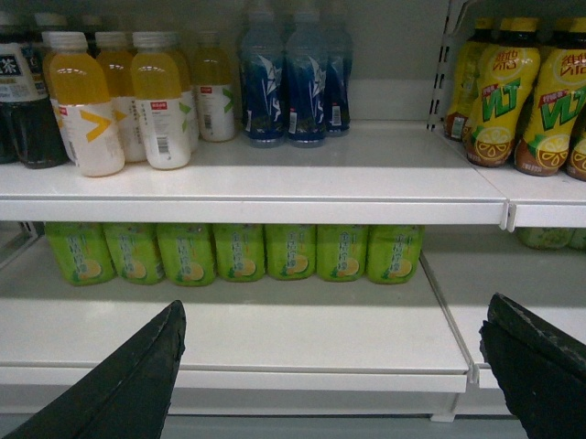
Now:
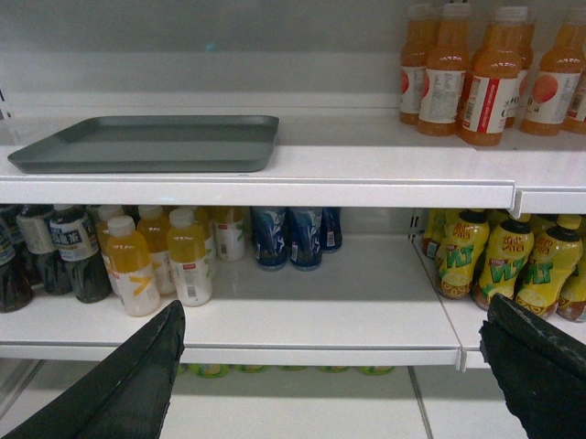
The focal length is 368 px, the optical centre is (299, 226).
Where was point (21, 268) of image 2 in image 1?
out of view
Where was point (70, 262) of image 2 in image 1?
[7, 103]
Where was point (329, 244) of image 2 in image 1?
[334, 123]
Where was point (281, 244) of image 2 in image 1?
[277, 111]
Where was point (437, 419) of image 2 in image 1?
[467, 324]
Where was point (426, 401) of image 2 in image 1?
[452, 307]
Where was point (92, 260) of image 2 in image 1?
[39, 108]
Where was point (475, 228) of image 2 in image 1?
[524, 52]
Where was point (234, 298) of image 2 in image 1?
[218, 165]
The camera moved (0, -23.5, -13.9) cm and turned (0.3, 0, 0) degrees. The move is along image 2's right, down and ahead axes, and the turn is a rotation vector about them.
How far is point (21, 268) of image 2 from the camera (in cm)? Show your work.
Same point in image 1: out of view, so can't triangulate
Estimated depth ≈ 68.4 cm
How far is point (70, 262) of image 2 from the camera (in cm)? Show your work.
Same point in image 1: (7, 103)
Lens distortion: small
Without the rotation = (7, 103) rotated by (-0.3, 0, 0) degrees = (8, 105)
Shift in y = 105 − 262 = -157 px
Pixels from centre = 105 − 226 = -121 px
Depth = (focal length × move down − pixels from centre × move ahead) / shift = (368 × (-23.5) − (-121) × (-13.9)) / (-157) = (-8648 − 1681.9) / (-157) = -10329.9 / (-157) = 65.8 cm
